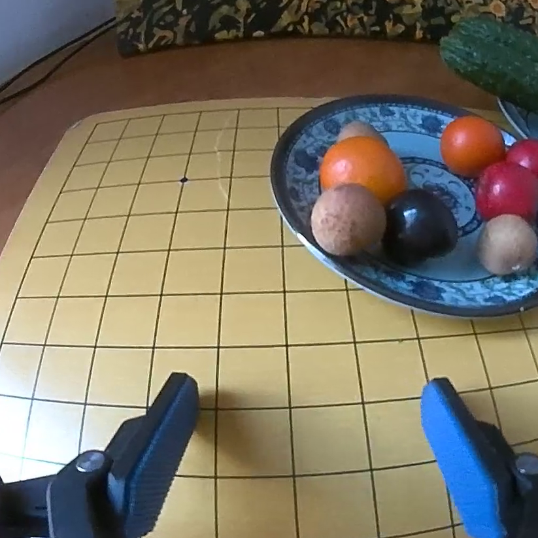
teleop here, will the dark plum fit between the pads at 40 mm open?
(a) Yes (b) No
=> a
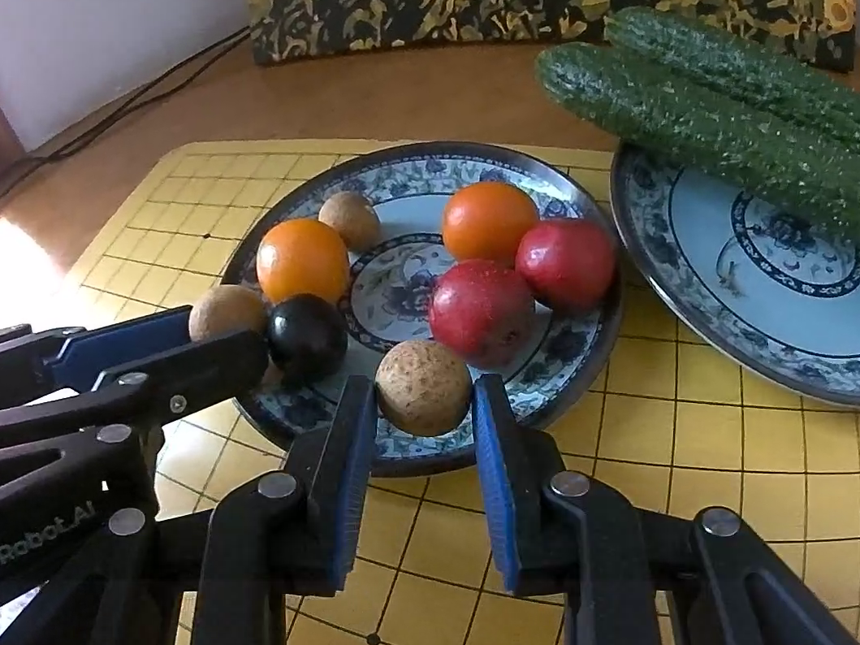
teleop here, will the round tan speckled fruit fit between the pads at 45 mm open?
(a) No (b) Yes
=> b
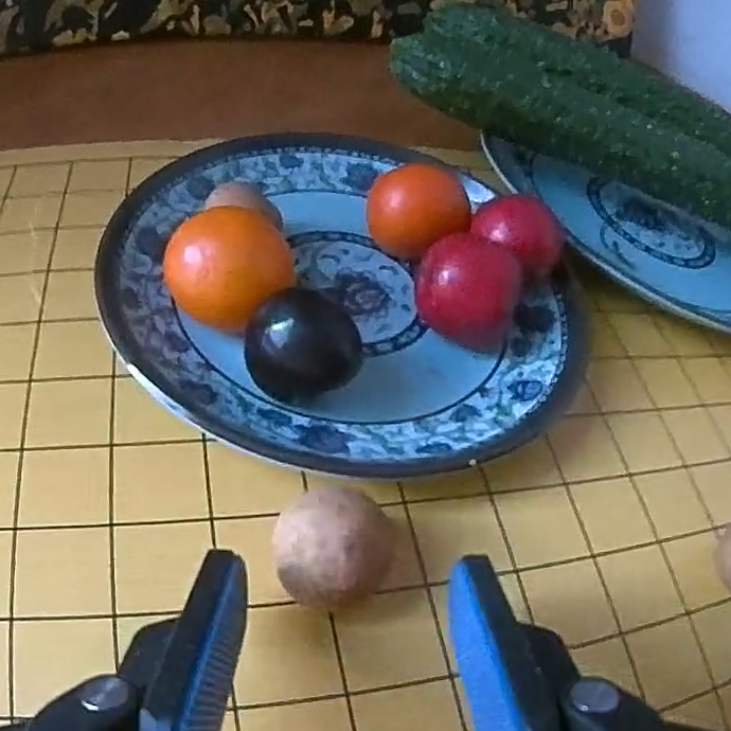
teleop here, will the small round brown fruit fit between the pads at 60 mm open?
(a) No (b) Yes
=> b
